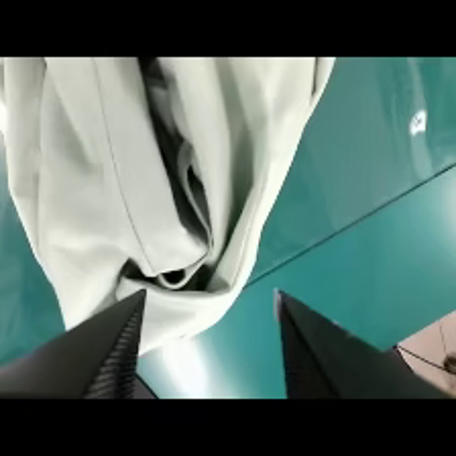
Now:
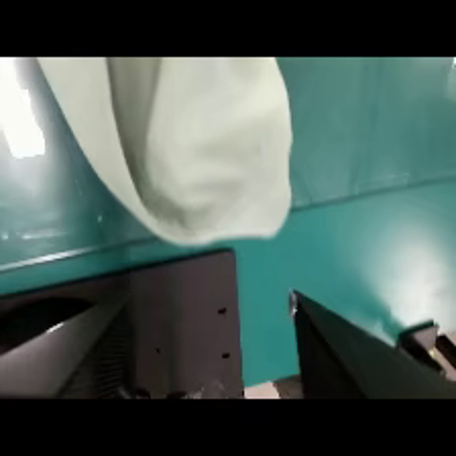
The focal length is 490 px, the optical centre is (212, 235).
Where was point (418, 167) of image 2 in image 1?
[263, 260]
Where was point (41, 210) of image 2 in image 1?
out of view
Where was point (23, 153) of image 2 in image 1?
out of view
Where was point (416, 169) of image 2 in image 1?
[262, 262]
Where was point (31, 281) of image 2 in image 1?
out of view
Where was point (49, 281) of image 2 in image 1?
out of view
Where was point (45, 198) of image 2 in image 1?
out of view
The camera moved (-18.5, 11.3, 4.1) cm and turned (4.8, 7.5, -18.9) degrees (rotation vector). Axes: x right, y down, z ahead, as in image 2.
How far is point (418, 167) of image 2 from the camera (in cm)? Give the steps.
Same point in image 1: (263, 260)
Lens distortion: small
With the camera's turn undone = (263, 260) rotated by (-4.8, -7.5, 18.9) degrees = (182, 305)
Parallax in x = 182 - 418 = -236 px
Pixels from centre = 182 - 212 = -30 px
Depth = (focal length × move right - pixels from centre × move ahead) / parallax = (490 × (-18.5) - (-30) × 4.1) / (-236) = (-9065 - (-123)) / (-236) = -8942 / (-236) = 37.9 cm
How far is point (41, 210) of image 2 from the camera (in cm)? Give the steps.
Same point in image 1: out of view, so can't triangulate
Depth ≈ 31.8 cm
